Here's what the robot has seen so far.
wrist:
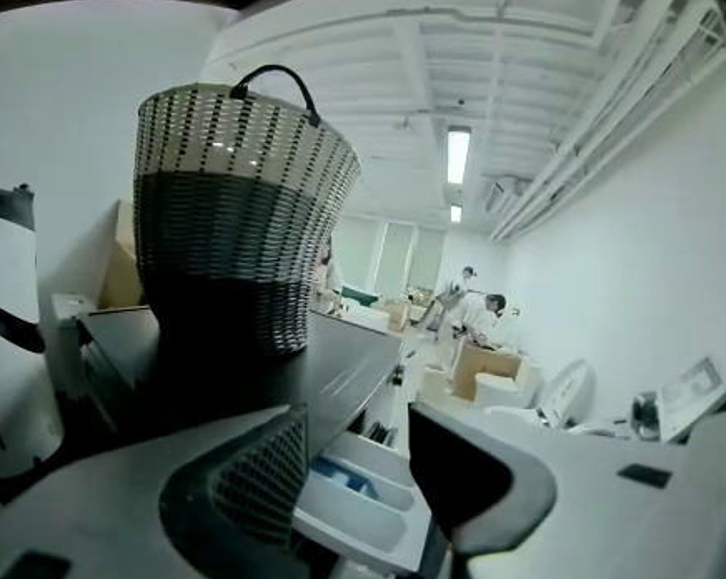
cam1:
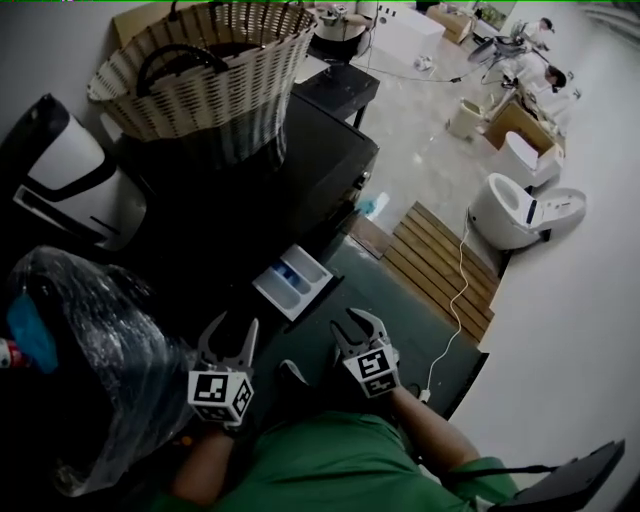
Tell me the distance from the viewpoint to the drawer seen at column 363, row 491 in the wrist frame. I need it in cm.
~26 cm
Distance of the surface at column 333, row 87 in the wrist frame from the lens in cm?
~194 cm
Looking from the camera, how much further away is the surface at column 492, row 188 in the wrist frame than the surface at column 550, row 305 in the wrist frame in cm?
~79 cm
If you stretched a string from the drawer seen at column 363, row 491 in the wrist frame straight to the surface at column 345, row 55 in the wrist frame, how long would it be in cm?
~242 cm
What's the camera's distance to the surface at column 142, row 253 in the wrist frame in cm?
~32 cm
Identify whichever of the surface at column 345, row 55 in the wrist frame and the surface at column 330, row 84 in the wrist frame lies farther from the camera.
the surface at column 330, row 84 in the wrist frame
